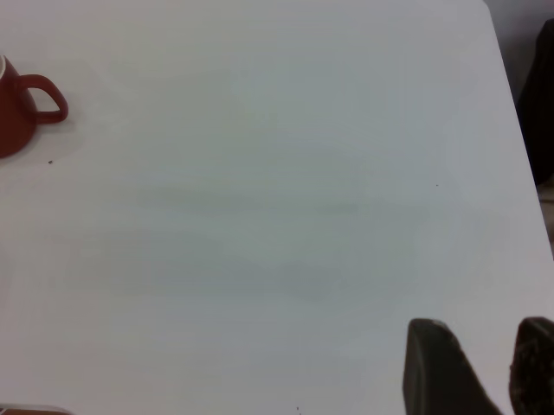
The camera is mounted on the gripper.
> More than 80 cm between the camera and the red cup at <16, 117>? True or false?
False.
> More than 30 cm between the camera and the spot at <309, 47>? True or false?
True.
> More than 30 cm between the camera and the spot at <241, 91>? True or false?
True.
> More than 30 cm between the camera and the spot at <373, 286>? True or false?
True.
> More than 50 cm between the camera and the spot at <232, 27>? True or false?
True.
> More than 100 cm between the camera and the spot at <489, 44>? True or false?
False.
